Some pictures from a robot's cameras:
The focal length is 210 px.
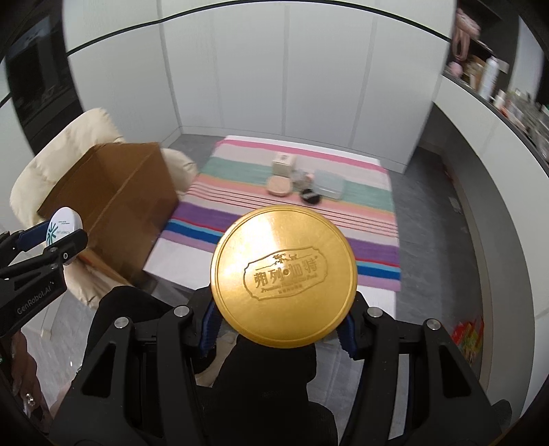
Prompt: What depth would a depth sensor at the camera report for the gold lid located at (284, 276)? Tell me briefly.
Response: The depth is 0.079 meters.

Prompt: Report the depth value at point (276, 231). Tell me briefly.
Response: Looks like 0.086 meters.

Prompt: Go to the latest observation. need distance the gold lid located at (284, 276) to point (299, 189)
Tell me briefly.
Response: The distance is about 0.487 meters.

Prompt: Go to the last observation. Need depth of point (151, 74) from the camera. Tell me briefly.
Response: I'd say 1.033 meters.

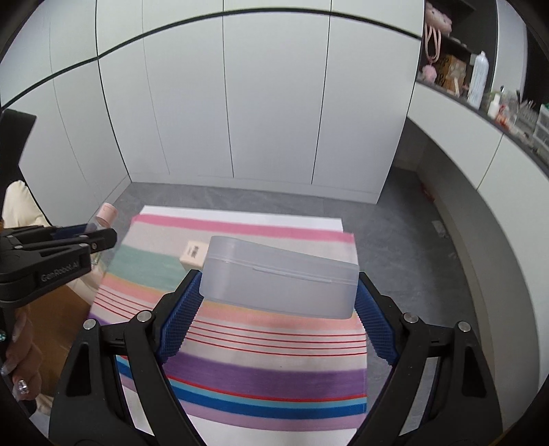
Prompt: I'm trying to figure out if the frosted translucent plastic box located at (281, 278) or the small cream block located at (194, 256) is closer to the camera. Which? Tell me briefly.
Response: That's the frosted translucent plastic box.

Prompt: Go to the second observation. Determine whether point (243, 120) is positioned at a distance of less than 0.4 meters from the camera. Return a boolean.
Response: False

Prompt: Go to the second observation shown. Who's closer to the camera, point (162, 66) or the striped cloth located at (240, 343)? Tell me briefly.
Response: Going with the striped cloth located at (240, 343).

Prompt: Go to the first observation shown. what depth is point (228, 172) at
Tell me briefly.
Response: I'd say 0.595 meters.

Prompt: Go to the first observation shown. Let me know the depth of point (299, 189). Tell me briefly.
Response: Estimated at 0.554 meters.

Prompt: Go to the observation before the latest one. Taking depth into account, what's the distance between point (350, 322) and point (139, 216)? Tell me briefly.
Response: Close to 0.440 meters.

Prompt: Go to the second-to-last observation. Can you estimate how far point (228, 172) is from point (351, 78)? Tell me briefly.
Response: Estimated: 0.951 meters.

